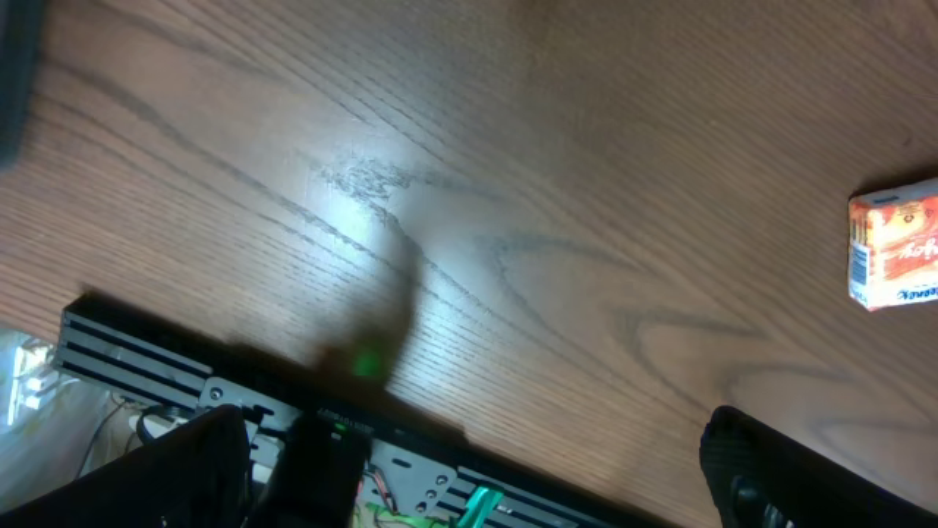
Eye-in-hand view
The orange pack lies ahead of the gripper tips, along the gripper axis, by 191 millimetres.
Compared with the fingertips, the orange pack sits off to the side by 248 millimetres right.
